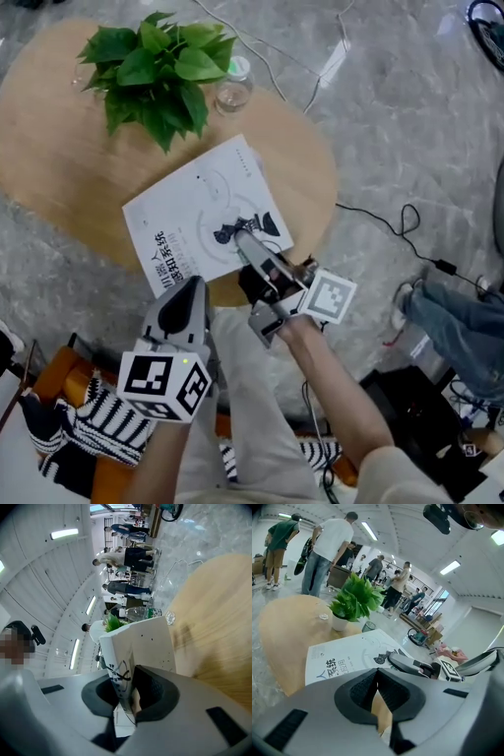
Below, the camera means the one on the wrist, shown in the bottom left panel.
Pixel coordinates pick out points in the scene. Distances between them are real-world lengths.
[INFO] point (192, 604) to point (191, 634) dist: 8 centimeters
[INFO] Distance (point (182, 657), point (82, 638)): 447 centimeters
[INFO] measured distance point (79, 598) to point (197, 611): 409 centimeters
[INFO] far object point (191, 634) vs point (77, 598): point (77, 598)
[INFO] camera range to point (192, 604): 15 centimeters
[INFO] camera-to-point (182, 657) distance: 19 centimeters
[INFO] point (79, 598) distance to camera: 315 centimeters
[INFO] point (82, 638) vs point (197, 611) closest: point (197, 611)
